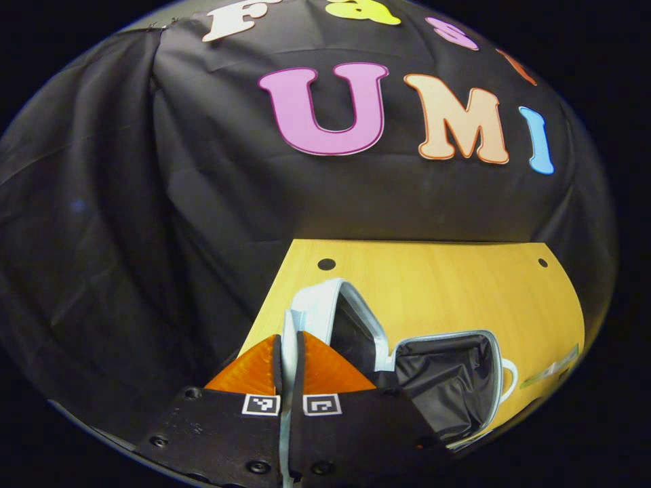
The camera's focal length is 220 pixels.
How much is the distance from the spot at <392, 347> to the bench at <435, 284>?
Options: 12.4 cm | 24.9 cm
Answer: 24.9 cm
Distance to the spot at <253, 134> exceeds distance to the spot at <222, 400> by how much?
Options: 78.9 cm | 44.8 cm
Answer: 44.8 cm
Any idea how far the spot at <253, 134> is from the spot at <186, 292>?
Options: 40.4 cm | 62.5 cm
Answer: 62.5 cm
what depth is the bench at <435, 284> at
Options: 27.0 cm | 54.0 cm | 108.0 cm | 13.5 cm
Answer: 54.0 cm
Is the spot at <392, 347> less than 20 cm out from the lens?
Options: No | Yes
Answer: No
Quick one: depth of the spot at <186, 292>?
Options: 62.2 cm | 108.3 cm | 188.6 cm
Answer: 62.2 cm
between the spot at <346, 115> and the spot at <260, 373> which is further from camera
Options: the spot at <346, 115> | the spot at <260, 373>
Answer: the spot at <346, 115>
